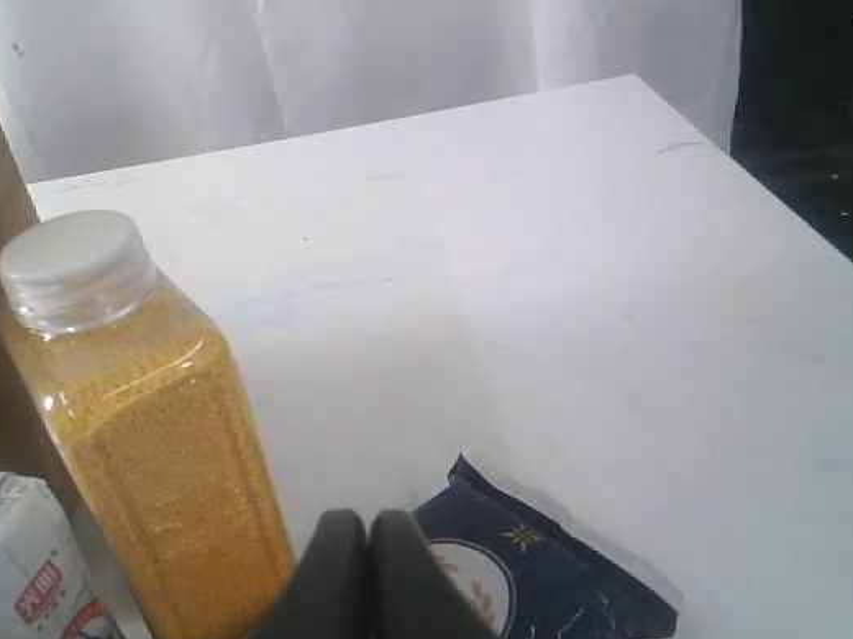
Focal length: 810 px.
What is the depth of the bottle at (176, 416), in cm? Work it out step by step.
Physical size ≈ 5.3 cm
Endpoints: (69, 472), (241, 383)
Size in pixels = √((241 - 69)² + (472 - 383)²) = 194 px
Distance from the camera = focal length × physical size / size in pixels = 810 × 5.3 / 194 = 22.1 cm
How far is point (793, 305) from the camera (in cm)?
39.9
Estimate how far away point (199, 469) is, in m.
0.238
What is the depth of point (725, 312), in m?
0.404
